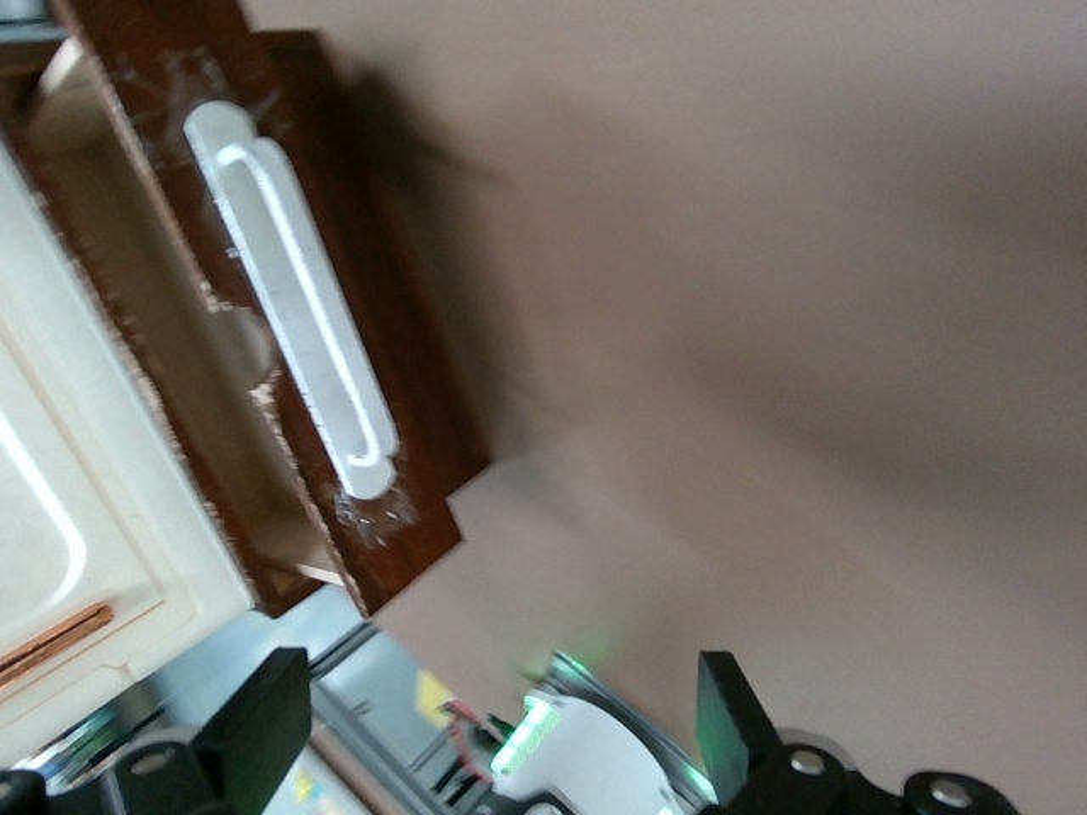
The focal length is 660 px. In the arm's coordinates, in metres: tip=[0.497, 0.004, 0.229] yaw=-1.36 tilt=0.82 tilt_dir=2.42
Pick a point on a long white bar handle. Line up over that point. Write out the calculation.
Long white bar handle: at (292, 303)
Going straight down, the gripper lands at: (849, 302)
Offset right in the picture ≈ -0.210 m
Offset up in the picture ≈ -0.003 m
Picture right, in the arm's axes = (cos(yaw), sin(yaw)) = (cos(-1.36), sin(-1.36)) = (0.209, -0.978)
Picture up, in the arm's axes = (-sin(yaw), cos(yaw)) = (0.978, 0.209)
Move = offset right × picture right + offset up × picture up = -0.210 × (0.209, -0.978) + (-0.003) × (0.978, 0.209) = (-0.047, 0.205) m
Goal = tip + move = (0.497, 0.004) + (-0.047, 0.205) = (0.450, 0.209) m
Distance to move = √((-0.047)² + 0.205²) = 0.210 m
Lined up already (within 0.02 m)? 0.210 ≥ 0.02, so no
